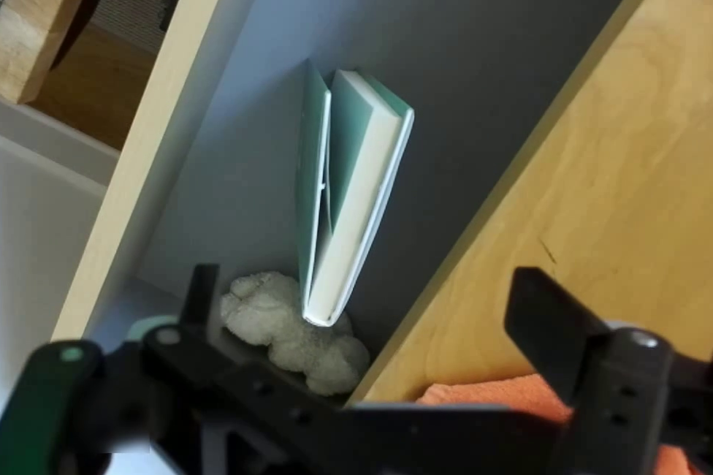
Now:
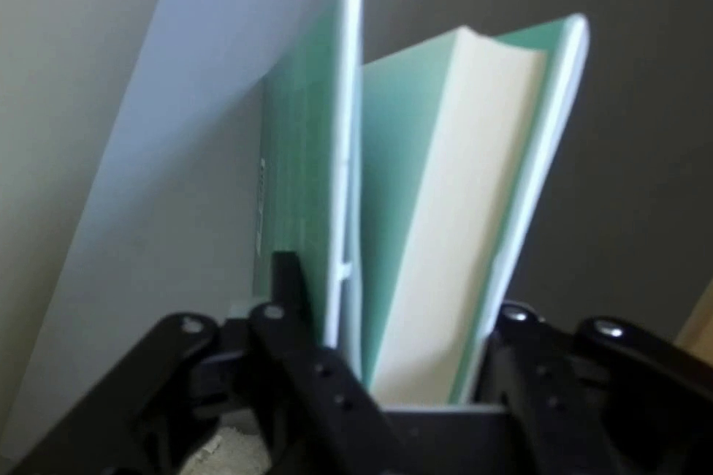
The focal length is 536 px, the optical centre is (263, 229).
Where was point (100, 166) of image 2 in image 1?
[210, 99]
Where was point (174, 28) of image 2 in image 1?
[262, 16]
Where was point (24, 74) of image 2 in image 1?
[198, 71]
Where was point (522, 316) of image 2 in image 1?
on the gripper
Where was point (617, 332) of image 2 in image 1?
on the gripper
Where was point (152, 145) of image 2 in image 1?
[243, 88]
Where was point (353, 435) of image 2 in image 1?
on the gripper
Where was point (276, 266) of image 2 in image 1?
on the gripper
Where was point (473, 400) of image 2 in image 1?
on the gripper
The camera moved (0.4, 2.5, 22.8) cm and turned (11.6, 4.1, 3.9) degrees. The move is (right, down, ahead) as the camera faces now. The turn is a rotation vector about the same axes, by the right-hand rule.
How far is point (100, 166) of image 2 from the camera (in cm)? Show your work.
Match in image 1: (210, 99)
Lens distortion: small
With the camera's turn undone = (210, 99) rotated by (-11.6, -4.1, -3.9) degrees = (168, 214)
Disparity in x = 168 − 100 = 68 px
Pixels from centre = 168 − 263 = -95 px
Depth = (focal length × move right − pixels from centre × move ahead) ÷ disparity = (536 × 0.4 − (-95) × 22.8) ÷ 68 = (214.4 − (-2166)) ÷ 68 = 2380.4 ÷ 68 = 35.0 cm
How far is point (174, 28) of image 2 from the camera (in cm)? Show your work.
Match in image 1: (262, 16)
Lens distortion: small
With the camera's turn undone = (262, 16) rotated by (-11.6, -4.1, -3.9) degrees = (214, 135)
Disparity in y = 135 − 28 = 107 px
Pixels from centre = 135 − 229 = -94 px
Depth = (focal length × move down − pixels from centre × move ahead) ÷ disparity = (536 × 2.5 − (-94) × 22.8) ÷ 107 = (1340 − (-2143.2)) ÷ 107 = 3483.2 ÷ 107 = 32.6 cm
